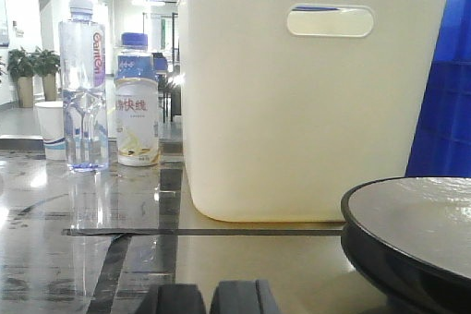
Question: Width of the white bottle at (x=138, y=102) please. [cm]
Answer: 6.0 centimeters

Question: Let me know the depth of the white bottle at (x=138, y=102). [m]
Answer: 0.645 meters

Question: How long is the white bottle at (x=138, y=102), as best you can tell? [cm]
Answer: 16.0 centimeters

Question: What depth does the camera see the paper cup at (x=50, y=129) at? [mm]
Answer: 684 millimeters

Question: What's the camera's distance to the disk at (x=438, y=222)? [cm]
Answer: 31.6 centimeters

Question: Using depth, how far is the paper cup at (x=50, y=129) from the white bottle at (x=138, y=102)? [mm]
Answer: 146 millimeters

